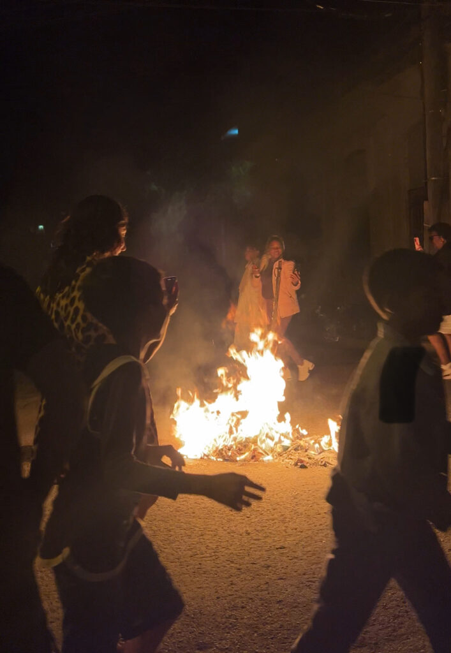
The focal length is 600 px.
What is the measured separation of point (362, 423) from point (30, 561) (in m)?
1.26

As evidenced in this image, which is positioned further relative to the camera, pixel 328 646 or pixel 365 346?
pixel 365 346

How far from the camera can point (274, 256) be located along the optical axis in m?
9.09

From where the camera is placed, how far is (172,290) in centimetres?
242

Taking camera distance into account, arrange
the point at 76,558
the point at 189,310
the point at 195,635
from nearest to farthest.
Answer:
the point at 76,558, the point at 195,635, the point at 189,310

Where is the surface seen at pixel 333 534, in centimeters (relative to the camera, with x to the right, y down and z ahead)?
(42, 81, 235)

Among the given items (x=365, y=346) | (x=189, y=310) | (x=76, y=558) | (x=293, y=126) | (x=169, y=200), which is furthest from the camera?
(x=169, y=200)

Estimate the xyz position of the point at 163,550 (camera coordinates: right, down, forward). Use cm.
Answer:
(-41, 148, 399)

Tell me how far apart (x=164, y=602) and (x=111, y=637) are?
235 mm

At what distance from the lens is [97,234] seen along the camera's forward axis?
269 cm

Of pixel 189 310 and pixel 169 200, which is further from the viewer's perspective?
pixel 169 200

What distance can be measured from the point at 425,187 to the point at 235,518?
6594mm

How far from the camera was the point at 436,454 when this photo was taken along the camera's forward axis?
6.88 ft

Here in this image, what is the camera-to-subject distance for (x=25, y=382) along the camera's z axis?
10305 mm

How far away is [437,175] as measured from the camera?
8.75 m

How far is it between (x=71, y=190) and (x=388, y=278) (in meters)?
28.7

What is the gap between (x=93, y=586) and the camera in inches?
77.1

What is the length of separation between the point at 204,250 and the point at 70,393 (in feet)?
80.6

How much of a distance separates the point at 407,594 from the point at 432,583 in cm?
11

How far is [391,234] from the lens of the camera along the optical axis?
1598 centimetres

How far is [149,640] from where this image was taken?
87.1 inches

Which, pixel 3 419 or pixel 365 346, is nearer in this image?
pixel 3 419

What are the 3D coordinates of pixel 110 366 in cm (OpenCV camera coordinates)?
(-37, 13, 192)
